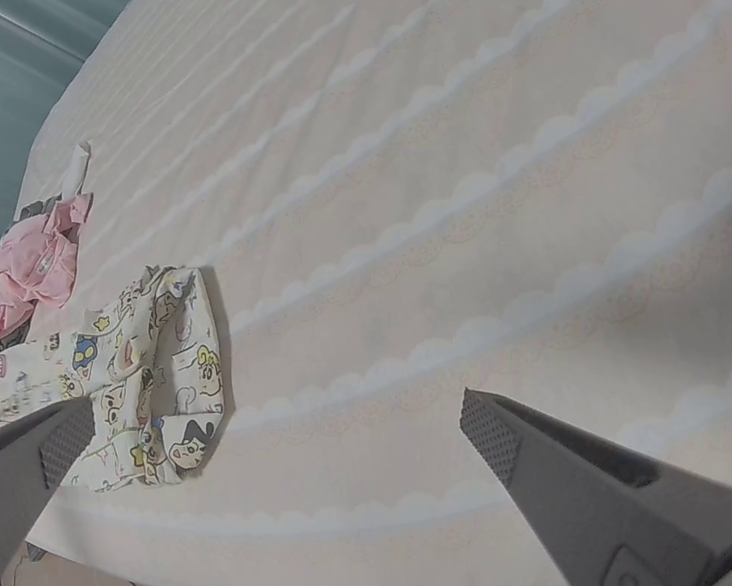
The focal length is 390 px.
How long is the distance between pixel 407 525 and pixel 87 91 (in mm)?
1252

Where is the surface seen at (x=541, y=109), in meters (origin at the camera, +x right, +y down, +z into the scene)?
(0.109, -0.102, 0.211)

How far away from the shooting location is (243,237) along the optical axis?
1.062 feet

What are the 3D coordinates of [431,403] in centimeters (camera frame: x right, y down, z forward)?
(3.7, 6.1, 22.0)

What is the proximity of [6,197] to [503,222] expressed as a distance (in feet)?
8.519

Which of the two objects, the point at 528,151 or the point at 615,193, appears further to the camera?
the point at 528,151

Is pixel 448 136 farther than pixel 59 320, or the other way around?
pixel 59 320

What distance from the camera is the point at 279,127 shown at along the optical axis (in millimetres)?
325

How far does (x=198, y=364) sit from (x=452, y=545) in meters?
0.227

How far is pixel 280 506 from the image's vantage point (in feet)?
0.825

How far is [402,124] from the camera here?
260 millimetres

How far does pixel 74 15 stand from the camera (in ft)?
3.195

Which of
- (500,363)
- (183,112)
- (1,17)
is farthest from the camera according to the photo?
(1,17)

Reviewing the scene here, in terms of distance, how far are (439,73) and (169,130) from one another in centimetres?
37.6

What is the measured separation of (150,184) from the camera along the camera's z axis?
438 mm

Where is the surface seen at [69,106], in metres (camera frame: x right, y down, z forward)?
(-0.953, -0.583, 0.920)

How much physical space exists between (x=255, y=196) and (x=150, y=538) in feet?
1.108

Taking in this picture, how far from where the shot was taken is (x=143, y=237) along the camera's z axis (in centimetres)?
41.9

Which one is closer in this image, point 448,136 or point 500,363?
point 500,363

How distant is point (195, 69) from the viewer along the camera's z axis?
44.9cm

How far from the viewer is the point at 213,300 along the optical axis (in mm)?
329

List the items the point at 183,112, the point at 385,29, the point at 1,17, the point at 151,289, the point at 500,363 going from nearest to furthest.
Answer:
1. the point at 500,363
2. the point at 385,29
3. the point at 151,289
4. the point at 183,112
5. the point at 1,17

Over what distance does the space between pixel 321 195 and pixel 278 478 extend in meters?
0.206
